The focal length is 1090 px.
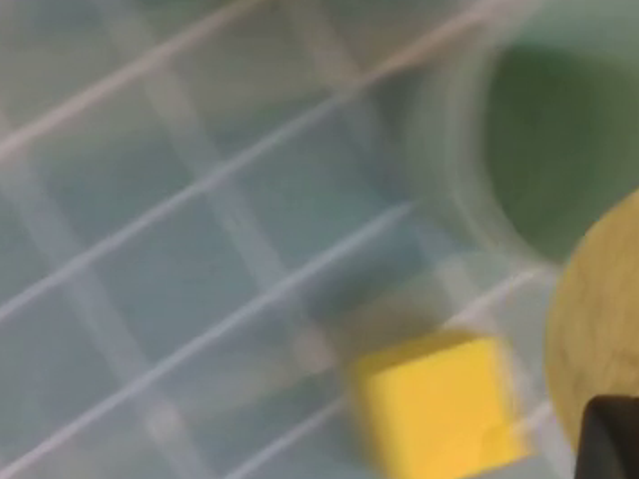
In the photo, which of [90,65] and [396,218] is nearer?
[90,65]

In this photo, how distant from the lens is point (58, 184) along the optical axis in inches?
12.24

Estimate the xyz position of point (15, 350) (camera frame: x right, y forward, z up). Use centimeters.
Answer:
(-8.6, 30.8, -3.2)

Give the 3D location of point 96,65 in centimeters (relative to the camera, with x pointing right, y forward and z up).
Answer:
(-6.5, 31.4, 5.1)

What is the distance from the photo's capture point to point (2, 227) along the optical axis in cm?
30.7

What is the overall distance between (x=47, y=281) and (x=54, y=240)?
1.2 cm

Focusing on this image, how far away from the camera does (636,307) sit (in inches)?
5.10

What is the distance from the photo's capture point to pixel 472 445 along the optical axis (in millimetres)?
302

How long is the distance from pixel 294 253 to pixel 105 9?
9.1cm

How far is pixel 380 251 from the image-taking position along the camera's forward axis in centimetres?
33.3

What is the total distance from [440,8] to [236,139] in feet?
0.248

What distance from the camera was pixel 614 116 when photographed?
0.328 meters

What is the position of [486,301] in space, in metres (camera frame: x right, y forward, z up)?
(0.051, 0.341, -0.019)

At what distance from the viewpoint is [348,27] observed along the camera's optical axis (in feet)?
1.086

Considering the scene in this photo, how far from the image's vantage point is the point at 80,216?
1.025 feet

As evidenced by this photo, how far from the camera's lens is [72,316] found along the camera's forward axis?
31.2cm

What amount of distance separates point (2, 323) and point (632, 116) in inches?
7.45

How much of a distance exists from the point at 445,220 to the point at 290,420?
75 mm

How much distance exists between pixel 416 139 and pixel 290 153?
0.145ft
